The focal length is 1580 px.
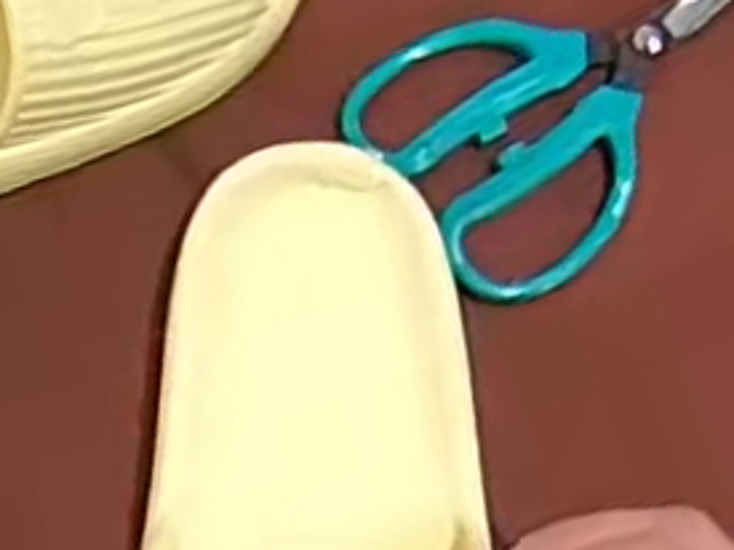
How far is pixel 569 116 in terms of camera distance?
52.0 centimetres

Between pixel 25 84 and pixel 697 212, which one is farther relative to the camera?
pixel 697 212

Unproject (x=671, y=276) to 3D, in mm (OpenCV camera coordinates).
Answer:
(96, 0, 511)

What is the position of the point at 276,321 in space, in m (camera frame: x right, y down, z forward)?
(-0.027, 0.014, 0.469)

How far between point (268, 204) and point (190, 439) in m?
0.075

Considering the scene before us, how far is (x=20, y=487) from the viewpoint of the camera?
0.484 metres

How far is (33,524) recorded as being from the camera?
18.85 inches

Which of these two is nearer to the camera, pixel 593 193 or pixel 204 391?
pixel 204 391

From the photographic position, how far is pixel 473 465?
1.527 feet

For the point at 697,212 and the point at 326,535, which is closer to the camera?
the point at 326,535

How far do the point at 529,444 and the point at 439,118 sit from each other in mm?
109

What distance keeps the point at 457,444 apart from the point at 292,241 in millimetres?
77

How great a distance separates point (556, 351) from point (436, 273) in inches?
1.87

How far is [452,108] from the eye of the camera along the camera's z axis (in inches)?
20.38

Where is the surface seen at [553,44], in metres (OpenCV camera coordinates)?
(0.061, -0.076, 0.525)

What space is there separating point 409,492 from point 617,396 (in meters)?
0.080

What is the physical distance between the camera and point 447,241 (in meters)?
0.498

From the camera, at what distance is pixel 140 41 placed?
1.604 feet

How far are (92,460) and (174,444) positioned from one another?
0.142 feet

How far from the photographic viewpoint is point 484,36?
52.6 centimetres

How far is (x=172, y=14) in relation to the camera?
0.492 meters
